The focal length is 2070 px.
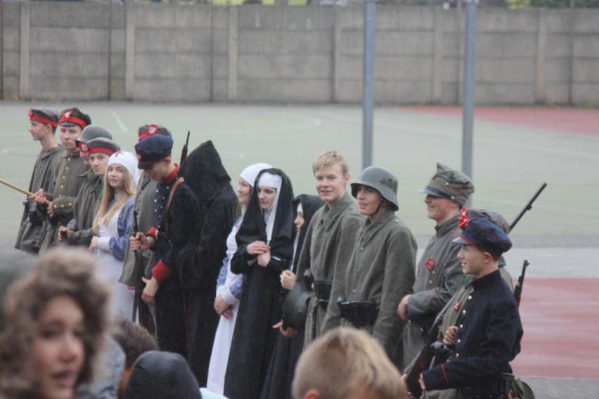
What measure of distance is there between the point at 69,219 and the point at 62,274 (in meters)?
13.8

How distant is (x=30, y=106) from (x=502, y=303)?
58.5 metres

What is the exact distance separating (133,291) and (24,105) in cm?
5341

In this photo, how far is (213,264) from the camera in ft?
48.8

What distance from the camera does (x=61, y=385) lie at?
12.9 feet

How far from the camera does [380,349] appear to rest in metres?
5.36

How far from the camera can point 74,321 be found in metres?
3.97

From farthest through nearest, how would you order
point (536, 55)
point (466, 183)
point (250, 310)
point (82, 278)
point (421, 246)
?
point (536, 55)
point (421, 246)
point (250, 310)
point (466, 183)
point (82, 278)

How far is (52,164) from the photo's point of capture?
18.7m

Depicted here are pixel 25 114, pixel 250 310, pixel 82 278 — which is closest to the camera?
pixel 82 278

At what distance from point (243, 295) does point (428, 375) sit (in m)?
4.34

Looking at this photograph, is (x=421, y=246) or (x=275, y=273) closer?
(x=275, y=273)

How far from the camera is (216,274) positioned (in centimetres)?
1505

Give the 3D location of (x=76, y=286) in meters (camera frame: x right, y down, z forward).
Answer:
(-0.42, 0.17, 3.95)

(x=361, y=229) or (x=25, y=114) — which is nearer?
(x=361, y=229)

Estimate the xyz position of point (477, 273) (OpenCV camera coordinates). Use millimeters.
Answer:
(874, 365, 10195)

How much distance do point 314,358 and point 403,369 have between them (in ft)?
22.8

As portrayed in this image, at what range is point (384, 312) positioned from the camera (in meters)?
11.9

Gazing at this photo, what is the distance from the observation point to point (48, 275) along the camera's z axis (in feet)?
12.9

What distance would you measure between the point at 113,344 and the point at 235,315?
30.0 feet

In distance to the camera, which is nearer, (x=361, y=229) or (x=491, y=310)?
(x=491, y=310)

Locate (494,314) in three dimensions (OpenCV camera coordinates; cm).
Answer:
(94, 55, 995)

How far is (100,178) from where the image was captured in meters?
16.8
